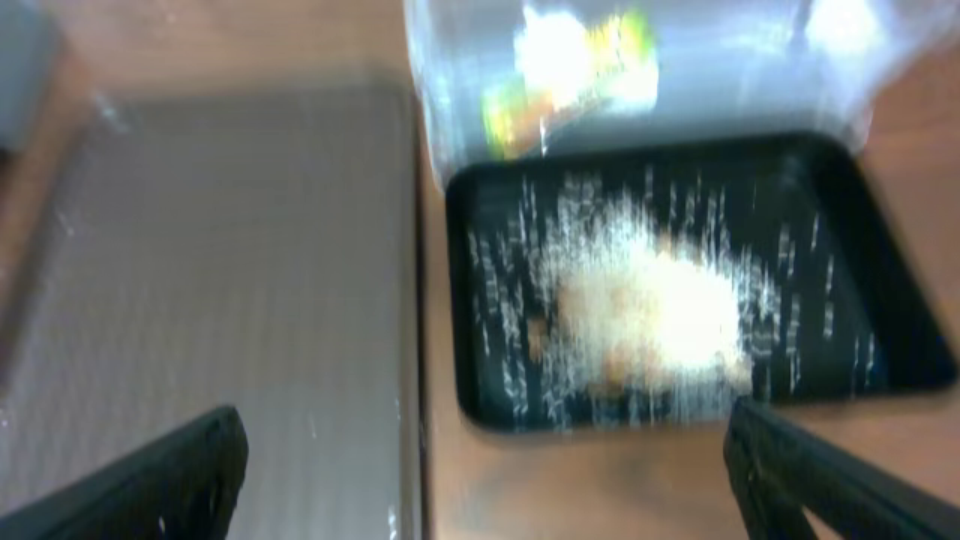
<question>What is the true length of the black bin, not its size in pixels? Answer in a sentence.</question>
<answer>Along its longest axis, the black bin measures 27.5 centimetres.</answer>
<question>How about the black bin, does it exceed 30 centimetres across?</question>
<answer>No.</answer>
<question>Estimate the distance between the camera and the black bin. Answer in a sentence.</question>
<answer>The black bin has a depth from the camera of 33.4 centimetres.</answer>
